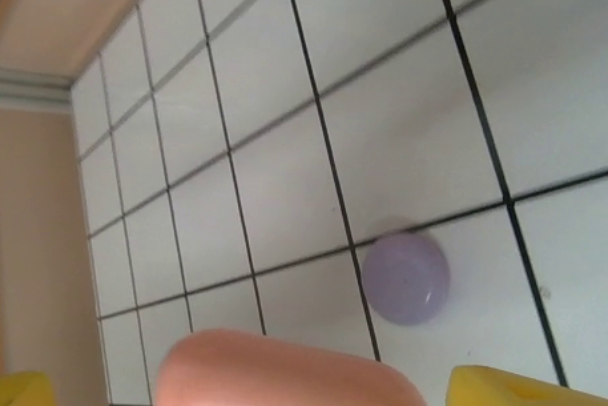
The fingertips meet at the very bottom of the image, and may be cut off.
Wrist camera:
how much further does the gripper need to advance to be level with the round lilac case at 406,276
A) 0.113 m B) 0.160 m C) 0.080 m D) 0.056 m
B
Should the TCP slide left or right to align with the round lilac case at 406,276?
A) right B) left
A
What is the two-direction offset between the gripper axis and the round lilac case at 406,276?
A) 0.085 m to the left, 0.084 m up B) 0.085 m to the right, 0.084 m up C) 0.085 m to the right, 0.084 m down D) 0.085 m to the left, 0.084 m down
C
